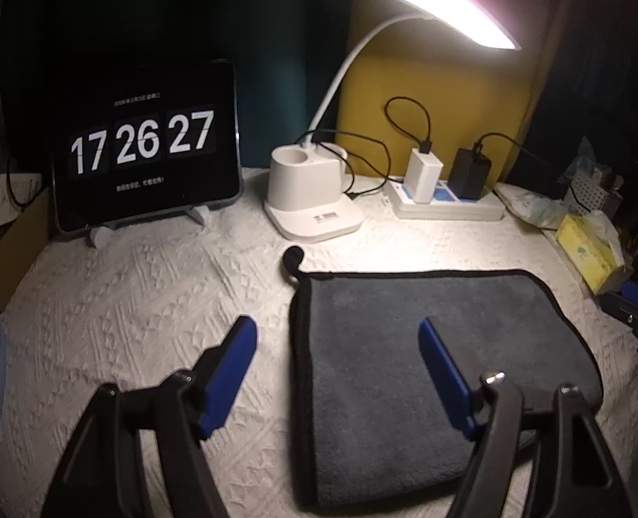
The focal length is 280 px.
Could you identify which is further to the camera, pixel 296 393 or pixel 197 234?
pixel 197 234

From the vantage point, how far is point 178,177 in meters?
0.29

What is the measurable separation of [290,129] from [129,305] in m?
0.29

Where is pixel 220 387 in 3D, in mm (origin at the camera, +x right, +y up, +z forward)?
(-32, -41, 79)

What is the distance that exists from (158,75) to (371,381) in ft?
1.26

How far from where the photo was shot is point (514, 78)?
24.8cm

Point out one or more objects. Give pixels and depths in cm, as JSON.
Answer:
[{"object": "tablet clock", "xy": [144, 146], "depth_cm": 25.9}, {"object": "dark grey towel", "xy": [410, 348], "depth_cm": 20.4}, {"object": "white desk lamp", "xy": [309, 197], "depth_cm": 31.3}]

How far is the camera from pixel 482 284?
0.26m

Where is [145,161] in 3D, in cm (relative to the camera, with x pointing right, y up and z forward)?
(-20.2, 11.0, 26.5)

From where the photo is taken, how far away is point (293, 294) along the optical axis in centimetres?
24.4

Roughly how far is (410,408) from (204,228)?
266mm

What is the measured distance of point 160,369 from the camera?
0.17 metres

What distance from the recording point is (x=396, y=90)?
30.4cm

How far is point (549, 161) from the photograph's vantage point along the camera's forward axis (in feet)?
1.25

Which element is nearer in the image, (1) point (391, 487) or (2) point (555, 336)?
(1) point (391, 487)

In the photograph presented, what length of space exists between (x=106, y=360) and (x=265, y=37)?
0.37 metres

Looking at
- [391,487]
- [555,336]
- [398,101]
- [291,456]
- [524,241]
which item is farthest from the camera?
[524,241]

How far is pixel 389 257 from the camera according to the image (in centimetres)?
29.1
